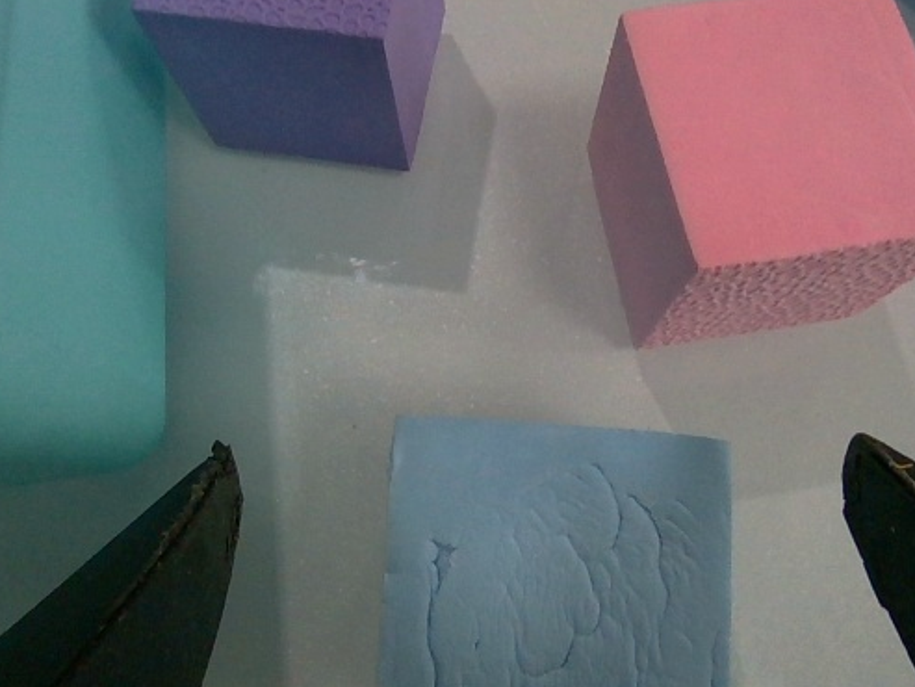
Must the end effector translate rightward to align with the block seen at x=782, y=173? -> Yes.
Is the teal bin seen at x=15, y=127 on the gripper's right or left side? Answer in a sentence. -> It's left for the teal bin seen at x=15, y=127.
How much more must the gripper move forward for its fingers to be level with the block seen at x=782, y=173, in centimetres? A rough figure will do. Answer in a sentence. -> It's 6 cm.
With 10 cm more along my pointing direction, would I still be short of the teal bin seen at x=15, y=127? -> No.
